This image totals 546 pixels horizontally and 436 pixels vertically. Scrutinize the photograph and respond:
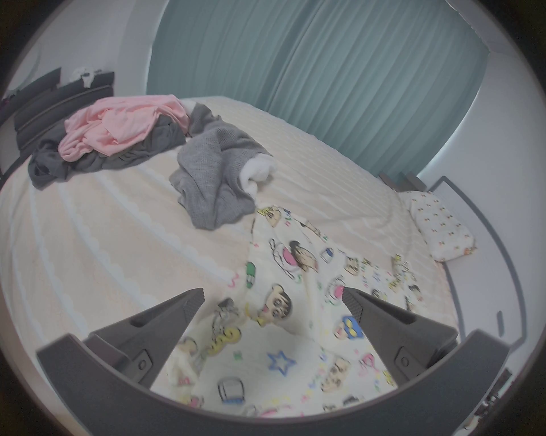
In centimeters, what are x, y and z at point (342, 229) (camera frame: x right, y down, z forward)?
(16.7, 2.7, 33.2)

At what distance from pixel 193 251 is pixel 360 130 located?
1.53 m

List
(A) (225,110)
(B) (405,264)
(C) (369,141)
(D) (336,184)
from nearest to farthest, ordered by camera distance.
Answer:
(B) (405,264)
(D) (336,184)
(A) (225,110)
(C) (369,141)

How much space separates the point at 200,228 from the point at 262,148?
20.5 cm

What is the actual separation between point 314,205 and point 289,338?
0.28m

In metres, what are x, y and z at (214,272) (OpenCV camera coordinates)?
(-0.072, 0.068, 0.170)

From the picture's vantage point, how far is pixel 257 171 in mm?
246

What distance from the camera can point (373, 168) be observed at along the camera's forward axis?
132.0 centimetres

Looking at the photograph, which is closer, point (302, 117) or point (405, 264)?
point (405, 264)

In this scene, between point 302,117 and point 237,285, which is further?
point 302,117

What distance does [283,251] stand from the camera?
8.58 inches

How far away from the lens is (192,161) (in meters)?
0.18

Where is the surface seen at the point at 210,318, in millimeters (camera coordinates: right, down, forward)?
(-65, 105, 129)

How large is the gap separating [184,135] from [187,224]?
0.31m

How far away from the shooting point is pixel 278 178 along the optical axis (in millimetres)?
371

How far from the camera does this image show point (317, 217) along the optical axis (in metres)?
0.33

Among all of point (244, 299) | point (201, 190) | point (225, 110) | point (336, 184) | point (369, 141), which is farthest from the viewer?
point (369, 141)

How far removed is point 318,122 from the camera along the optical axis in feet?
3.76

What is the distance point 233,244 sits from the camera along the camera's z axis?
20.5cm

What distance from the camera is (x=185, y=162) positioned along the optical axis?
0.18 metres

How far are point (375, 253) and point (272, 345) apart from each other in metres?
0.34

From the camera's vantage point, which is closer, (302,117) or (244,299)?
(244,299)

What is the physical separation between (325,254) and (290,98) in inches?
53.69
